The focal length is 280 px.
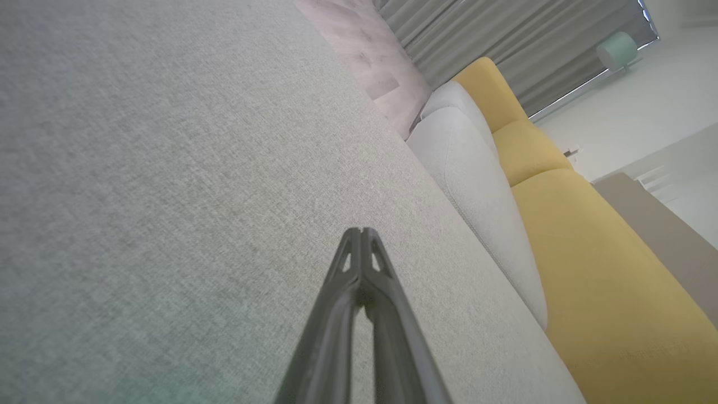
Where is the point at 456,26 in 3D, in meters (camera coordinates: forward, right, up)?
(2.951, 1.070, 2.084)

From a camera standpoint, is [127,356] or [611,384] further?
[611,384]

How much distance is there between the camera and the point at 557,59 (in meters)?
2.821

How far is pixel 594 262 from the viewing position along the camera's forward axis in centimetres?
86.3

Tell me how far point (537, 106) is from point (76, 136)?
12.679 ft

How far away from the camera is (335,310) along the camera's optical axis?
6.9 cm

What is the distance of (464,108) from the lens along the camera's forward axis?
5.442ft

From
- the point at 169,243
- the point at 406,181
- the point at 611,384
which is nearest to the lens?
the point at 169,243

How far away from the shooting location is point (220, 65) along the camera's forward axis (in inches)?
7.25

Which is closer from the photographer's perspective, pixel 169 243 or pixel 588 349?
pixel 169 243

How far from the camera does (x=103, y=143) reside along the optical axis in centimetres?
11.4

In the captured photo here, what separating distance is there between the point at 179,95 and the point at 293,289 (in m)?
0.126

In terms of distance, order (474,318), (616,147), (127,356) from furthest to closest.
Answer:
(616,147) > (474,318) > (127,356)

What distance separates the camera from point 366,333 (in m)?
0.170

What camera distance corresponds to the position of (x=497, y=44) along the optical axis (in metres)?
2.915

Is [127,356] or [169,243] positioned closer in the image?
[127,356]

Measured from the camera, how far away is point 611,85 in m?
2.435

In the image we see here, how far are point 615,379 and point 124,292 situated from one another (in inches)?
39.51

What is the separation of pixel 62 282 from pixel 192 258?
0.140ft

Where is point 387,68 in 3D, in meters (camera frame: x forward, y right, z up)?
(2.150, 0.225, 1.164)

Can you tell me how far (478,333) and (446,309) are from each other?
5.4cm

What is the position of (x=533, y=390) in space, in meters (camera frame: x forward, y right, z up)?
(0.299, 0.194, -0.195)

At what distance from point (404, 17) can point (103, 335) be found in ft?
12.444
